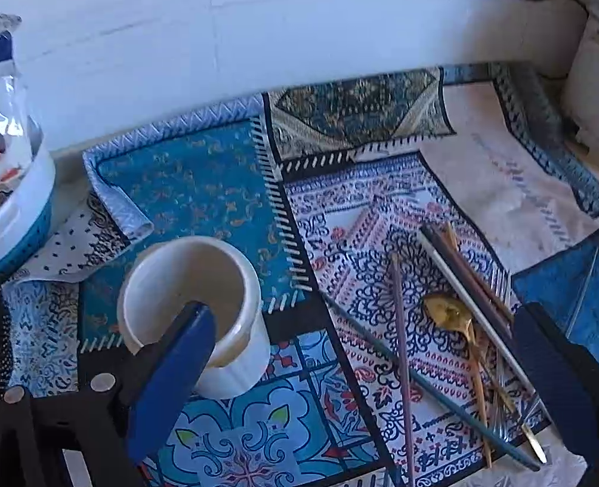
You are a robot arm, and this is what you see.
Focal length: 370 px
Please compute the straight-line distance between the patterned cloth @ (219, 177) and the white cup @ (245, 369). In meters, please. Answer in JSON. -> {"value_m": 0.241}
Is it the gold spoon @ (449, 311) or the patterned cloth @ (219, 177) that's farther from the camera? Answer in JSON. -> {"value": "patterned cloth"}
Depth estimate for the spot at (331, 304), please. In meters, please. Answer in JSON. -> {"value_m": 0.306}
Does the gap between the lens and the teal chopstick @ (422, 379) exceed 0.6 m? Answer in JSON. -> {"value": false}
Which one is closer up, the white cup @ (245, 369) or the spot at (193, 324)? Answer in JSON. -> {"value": "spot at (193, 324)"}
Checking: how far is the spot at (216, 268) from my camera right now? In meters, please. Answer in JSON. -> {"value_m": 0.234}
